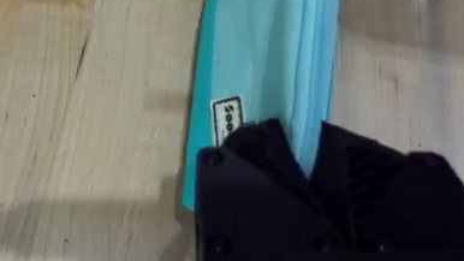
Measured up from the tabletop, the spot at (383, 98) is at 0 millimeters.
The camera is 259 millimeters above the tabletop.
